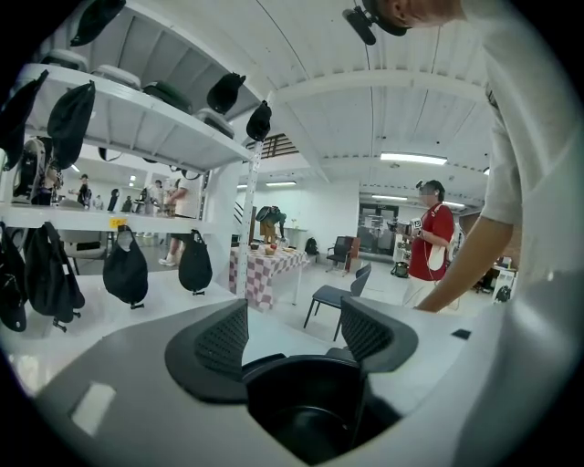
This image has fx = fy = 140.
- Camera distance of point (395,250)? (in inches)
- I'd say 155.7 inches.
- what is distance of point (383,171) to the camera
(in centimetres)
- That's 313.6 centimetres.
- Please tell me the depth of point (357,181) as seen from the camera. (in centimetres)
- 399.3 centimetres.
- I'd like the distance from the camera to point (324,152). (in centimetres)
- That's 304.0 centimetres.
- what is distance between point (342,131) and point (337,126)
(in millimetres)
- Around 177 millimetres.
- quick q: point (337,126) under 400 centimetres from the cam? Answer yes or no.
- Yes.
